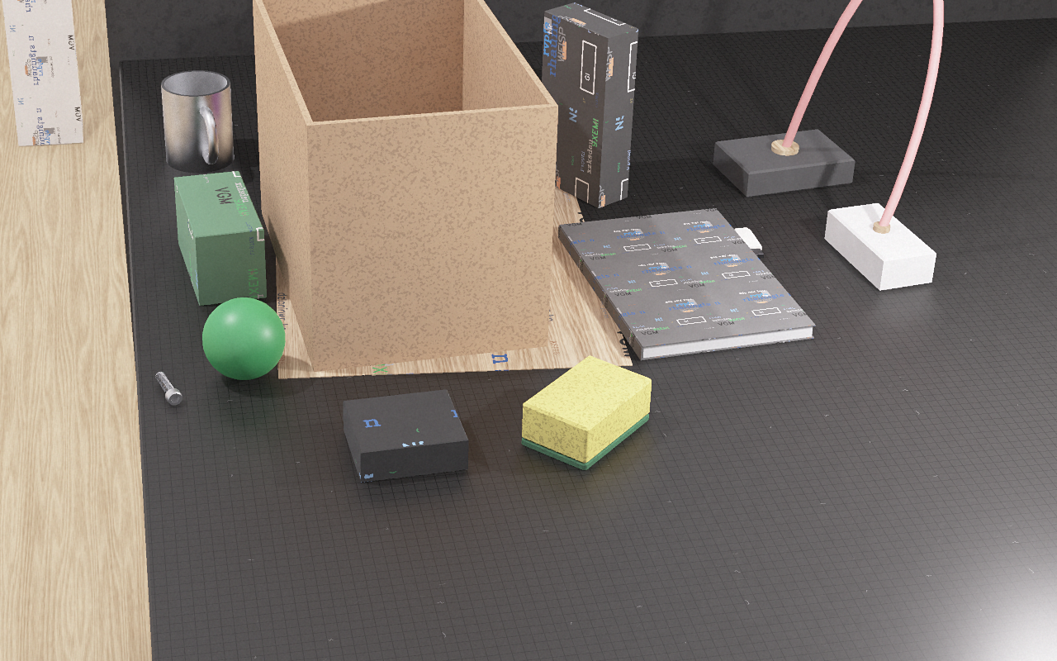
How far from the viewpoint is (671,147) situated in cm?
194.6

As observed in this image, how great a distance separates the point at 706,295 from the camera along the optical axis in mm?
1640

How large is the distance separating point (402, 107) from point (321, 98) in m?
0.078

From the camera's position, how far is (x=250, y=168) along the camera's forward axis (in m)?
1.868

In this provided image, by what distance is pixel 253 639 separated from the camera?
1.237m

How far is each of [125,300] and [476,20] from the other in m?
1.767

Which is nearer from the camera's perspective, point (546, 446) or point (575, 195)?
point (546, 446)

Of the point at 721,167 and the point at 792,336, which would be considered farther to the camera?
the point at 721,167

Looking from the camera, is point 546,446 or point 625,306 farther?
point 625,306

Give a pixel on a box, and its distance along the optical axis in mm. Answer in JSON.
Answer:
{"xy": [220, 237], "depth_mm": 1596}

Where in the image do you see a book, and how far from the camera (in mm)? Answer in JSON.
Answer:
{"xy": [683, 283], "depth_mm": 1658}

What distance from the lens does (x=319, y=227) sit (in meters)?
1.468

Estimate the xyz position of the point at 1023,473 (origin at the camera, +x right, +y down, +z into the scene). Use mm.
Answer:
(383, 110, 1439)

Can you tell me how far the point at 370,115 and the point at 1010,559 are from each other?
743 millimetres

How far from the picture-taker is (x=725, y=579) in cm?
131.0

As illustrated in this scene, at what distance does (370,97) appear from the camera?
174.7cm

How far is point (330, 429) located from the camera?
1.460 metres

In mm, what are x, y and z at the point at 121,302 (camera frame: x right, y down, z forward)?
(-719, -49, 3295)

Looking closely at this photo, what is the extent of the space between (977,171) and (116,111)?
37.83 inches
